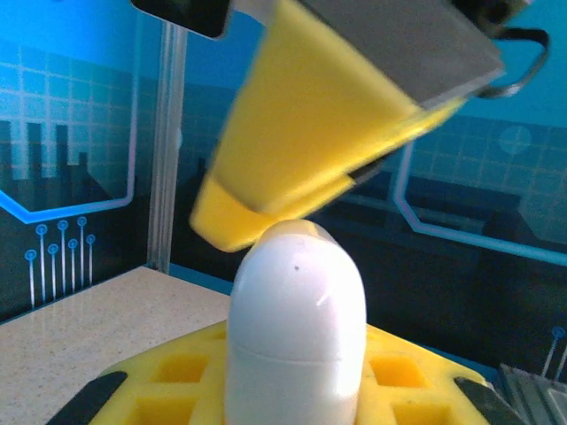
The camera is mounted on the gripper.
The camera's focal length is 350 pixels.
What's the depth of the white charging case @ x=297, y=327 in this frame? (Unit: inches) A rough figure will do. Around 2 in.
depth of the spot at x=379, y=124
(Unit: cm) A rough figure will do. Close to 6 cm.
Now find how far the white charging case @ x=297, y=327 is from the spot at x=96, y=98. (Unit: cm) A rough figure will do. The distance is about 68 cm.
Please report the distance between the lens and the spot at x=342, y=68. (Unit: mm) Roughly 62 mm.
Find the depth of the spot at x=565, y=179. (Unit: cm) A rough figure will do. Depth: 52 cm.
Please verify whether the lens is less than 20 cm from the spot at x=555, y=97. no
